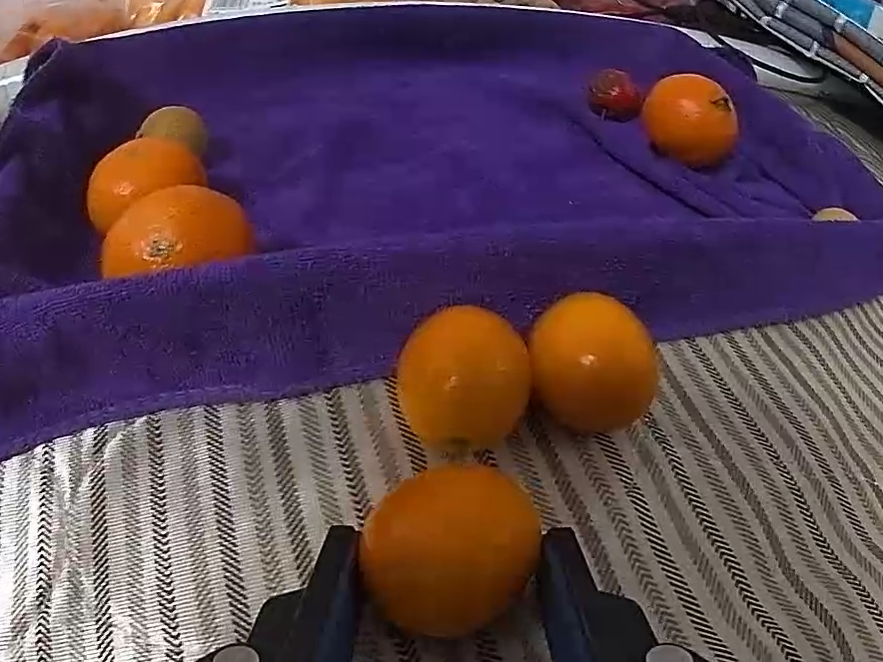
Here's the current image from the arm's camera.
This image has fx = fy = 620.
real distance the small red fruit at 615,93 to the purple towel at 411,166 - 11 centimeters
estimated depth of the orange at 450,545 - 10 centimeters
nearer the camera, the purple towel at 411,166 or the small red fruit at 615,93 - The purple towel
estimated width of the orange at 450,545 - 3 centimeters
